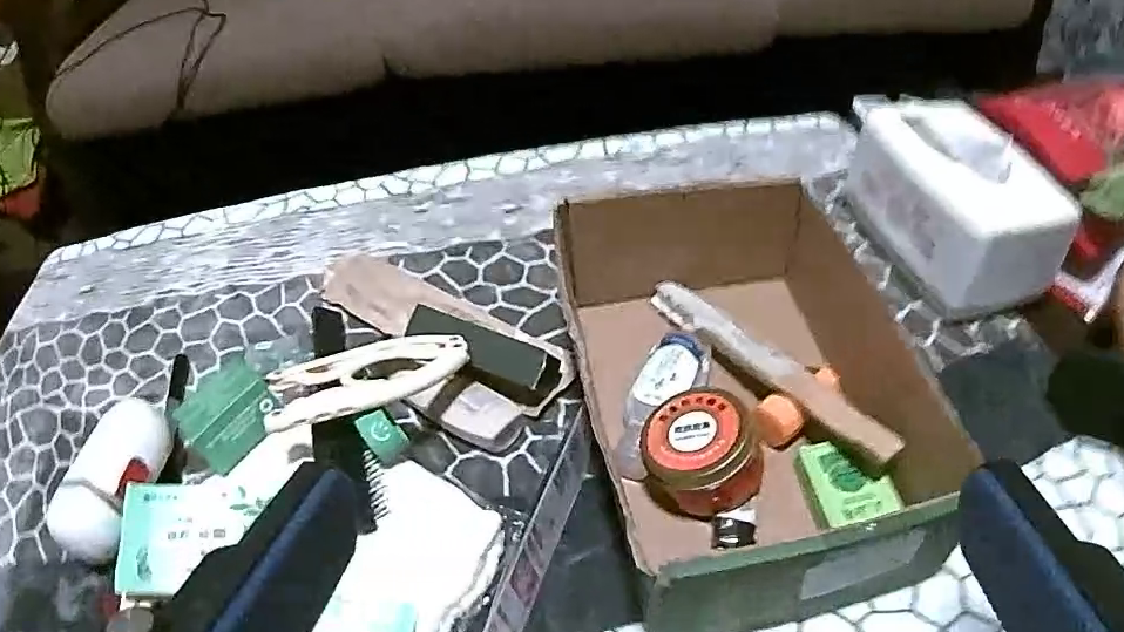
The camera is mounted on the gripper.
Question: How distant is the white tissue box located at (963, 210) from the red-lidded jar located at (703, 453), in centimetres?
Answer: Around 24.8 cm

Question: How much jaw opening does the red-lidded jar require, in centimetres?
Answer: Around 5.8 cm

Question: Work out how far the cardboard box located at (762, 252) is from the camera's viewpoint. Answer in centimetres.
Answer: Around 51.3 cm

